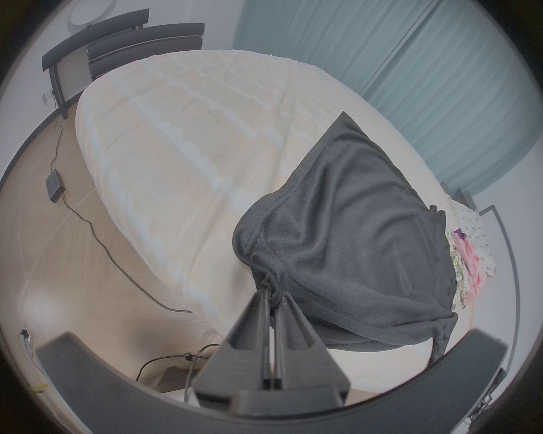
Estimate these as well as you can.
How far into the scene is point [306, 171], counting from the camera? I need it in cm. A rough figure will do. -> roughly 16 cm
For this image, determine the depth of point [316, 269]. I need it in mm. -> roughly 112 mm
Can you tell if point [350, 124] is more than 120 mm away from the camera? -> yep
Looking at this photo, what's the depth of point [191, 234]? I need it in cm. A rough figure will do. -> roughly 10 cm
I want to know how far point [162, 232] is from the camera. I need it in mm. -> roughly 97 mm
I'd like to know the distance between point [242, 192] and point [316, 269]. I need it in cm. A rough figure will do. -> roughly 9 cm
